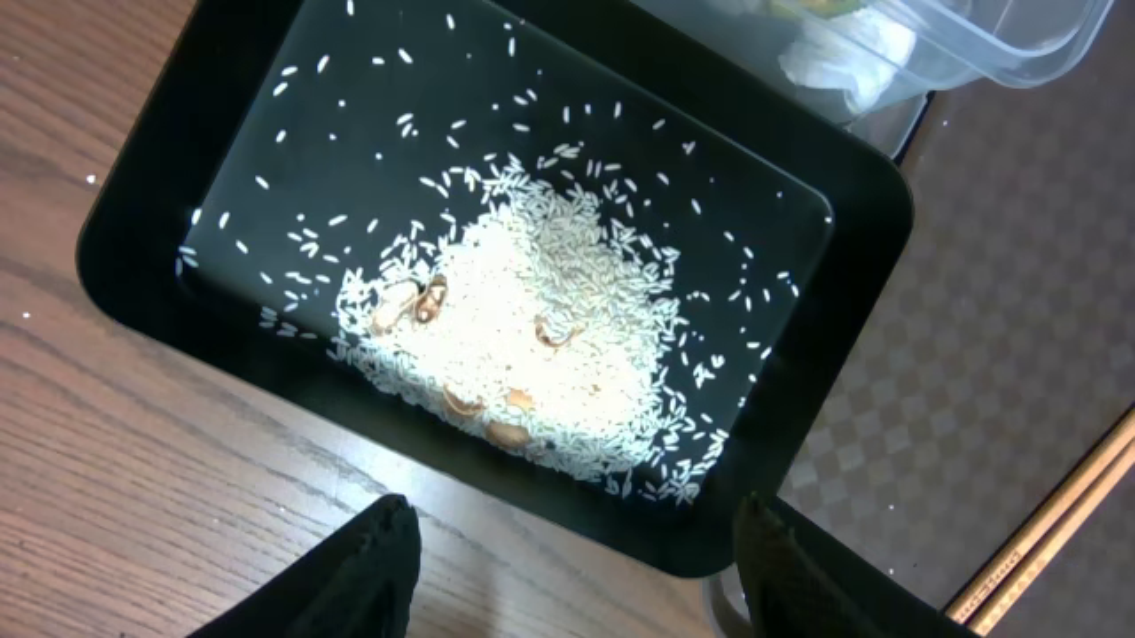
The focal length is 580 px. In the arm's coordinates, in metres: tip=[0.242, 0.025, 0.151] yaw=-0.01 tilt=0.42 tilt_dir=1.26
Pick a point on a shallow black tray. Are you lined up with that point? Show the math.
Shallow black tray: at (222, 62)
Going straight down, the gripper lands at: (522, 378)
Offset right in the picture ≈ -0.114 m
Offset up in the picture ≈ 0.123 m
Picture right, in the arm's axes = (cos(yaw), sin(yaw)) = (cos(-0.01), sin(-0.01)) = (1.000, -0.010)
Picture up, in the arm's axes = (-sin(yaw), cos(yaw)) = (0.010, 1.000)
Move = offset right × picture right + offset up × picture up = -0.114 × (1.000, -0.010) + 0.123 × (0.010, 1.000) = (-0.113, 0.124) m
New position = tip + move = (0.242, 0.025) + (-0.113, 0.124) = (0.129, 0.149) m
Length of the move = √((-0.113)² + 0.124²) = 0.168 m
Lined up (within 0.02 m)? 0.168 ≥ 0.02, so no
